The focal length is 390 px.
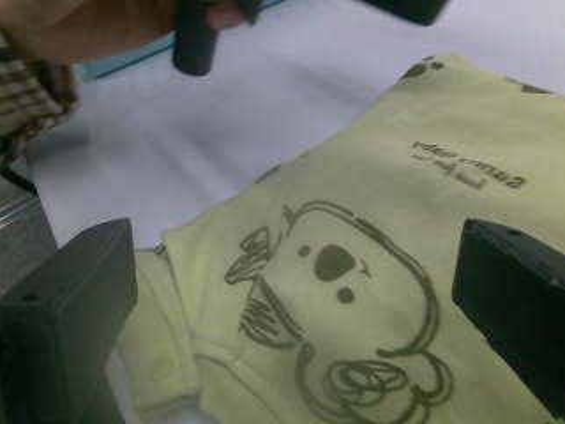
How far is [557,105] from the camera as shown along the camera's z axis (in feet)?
0.589

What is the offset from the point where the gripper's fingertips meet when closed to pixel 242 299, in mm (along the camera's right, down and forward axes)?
(-17, 26, 30)

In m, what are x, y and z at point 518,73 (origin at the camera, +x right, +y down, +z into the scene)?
(0.148, -0.087, 0.249)

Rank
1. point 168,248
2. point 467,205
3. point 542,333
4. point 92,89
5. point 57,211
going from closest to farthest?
point 542,333 → point 467,205 → point 168,248 → point 57,211 → point 92,89

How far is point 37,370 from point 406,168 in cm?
15.2

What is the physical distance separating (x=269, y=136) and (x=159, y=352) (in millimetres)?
141

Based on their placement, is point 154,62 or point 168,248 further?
point 154,62

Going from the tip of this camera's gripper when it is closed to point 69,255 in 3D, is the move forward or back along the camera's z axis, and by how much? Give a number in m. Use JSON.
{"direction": "back", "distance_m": 0.037}

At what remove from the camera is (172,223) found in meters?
0.200

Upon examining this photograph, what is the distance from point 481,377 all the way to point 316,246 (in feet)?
0.217

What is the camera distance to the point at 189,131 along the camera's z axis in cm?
24.6

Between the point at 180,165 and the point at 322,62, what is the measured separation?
131 mm

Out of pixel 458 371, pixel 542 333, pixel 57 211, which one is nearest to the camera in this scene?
pixel 542 333

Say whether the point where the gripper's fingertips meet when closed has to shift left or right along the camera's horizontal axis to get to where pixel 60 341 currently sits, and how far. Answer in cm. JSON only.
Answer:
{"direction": "left", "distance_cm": 3.7}

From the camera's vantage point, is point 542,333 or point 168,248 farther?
point 168,248

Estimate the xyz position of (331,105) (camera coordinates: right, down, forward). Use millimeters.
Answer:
(31, -68, 247)

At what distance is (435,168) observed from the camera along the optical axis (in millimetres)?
165

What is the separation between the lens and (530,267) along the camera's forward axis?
74mm

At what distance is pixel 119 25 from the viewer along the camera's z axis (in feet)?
0.605

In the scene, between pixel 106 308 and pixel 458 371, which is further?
pixel 458 371

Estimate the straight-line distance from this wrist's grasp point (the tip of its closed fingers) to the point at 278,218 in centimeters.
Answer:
5.6

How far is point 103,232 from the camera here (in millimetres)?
88

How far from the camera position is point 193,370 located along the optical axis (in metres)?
0.134

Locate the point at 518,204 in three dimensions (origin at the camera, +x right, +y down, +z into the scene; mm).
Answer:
(84, -3, 141)

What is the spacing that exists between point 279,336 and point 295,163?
0.095 m

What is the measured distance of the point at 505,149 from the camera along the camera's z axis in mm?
166

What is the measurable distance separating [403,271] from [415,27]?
233 millimetres
